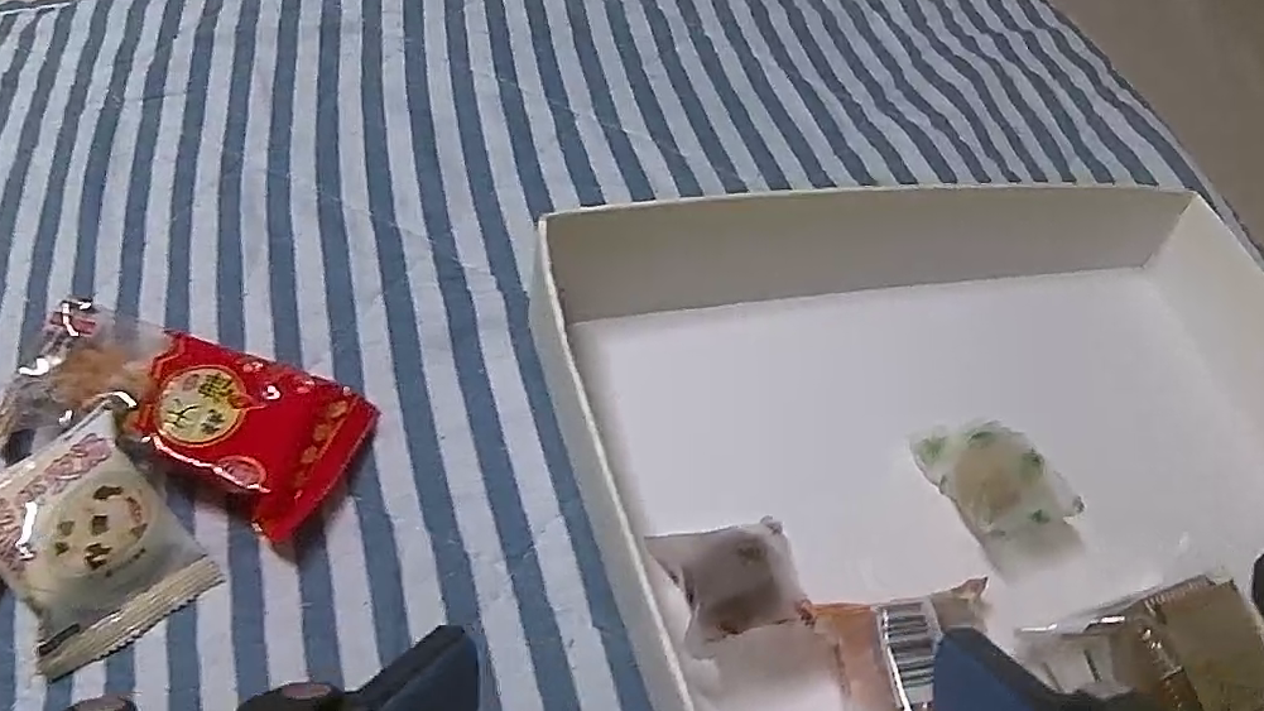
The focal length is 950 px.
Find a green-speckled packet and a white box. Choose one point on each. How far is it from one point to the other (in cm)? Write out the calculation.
Green-speckled packet: at (991, 483), depth: about 30.7 cm
White box: at (835, 236), depth: about 35.4 cm
Offset across the image: about 10.3 cm
Depth offset = 35.4 - 30.7 = 4.7 cm
Distance = sqrt(offset across the image^2 + depth offset^2) = sqrt(10.3^2 + 4.7^2) = 11.3 cm
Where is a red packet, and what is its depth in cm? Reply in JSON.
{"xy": [243, 424], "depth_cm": 26.8}
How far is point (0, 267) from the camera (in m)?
0.301
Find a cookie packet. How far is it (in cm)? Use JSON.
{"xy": [76, 528], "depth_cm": 22.8}
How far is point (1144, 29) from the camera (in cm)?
65.8
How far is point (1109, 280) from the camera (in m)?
0.428
